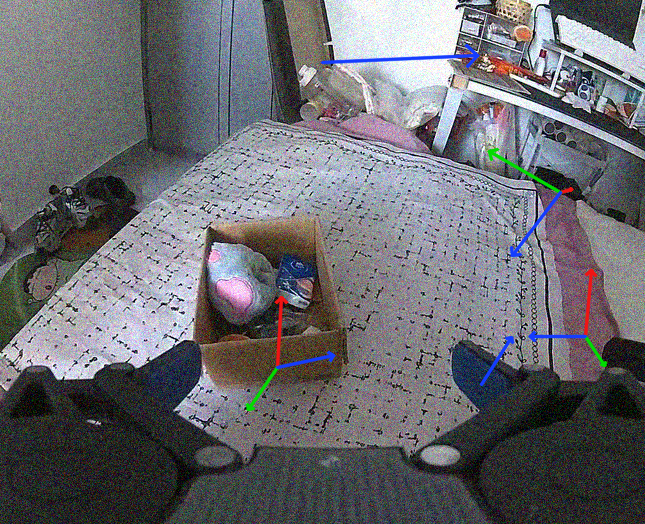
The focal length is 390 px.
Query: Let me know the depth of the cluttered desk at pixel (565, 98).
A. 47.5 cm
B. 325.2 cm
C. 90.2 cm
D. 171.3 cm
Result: C
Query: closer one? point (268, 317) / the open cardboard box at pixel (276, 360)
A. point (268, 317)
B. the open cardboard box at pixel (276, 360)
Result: B
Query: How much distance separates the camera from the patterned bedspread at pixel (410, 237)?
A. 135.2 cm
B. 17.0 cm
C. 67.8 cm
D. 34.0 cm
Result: C
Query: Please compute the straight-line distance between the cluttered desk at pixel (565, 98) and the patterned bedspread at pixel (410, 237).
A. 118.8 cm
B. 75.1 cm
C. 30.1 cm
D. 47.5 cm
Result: B
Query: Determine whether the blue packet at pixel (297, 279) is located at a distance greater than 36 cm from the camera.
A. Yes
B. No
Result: A
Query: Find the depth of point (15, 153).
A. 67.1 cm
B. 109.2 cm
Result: B
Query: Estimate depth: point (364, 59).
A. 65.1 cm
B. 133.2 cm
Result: B
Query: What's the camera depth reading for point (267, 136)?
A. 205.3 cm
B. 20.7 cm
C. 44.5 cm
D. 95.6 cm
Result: D
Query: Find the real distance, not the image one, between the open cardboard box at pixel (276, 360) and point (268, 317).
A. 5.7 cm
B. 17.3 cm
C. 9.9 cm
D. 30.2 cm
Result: C
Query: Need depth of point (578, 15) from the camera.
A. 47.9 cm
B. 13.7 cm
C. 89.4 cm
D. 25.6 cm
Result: C
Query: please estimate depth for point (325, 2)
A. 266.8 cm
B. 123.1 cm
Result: B
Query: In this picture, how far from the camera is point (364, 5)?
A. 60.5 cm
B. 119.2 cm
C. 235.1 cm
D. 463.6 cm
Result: B
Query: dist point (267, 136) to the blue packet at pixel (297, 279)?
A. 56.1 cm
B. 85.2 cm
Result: A
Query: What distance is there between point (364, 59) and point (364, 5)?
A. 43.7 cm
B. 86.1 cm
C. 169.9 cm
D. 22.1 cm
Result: D
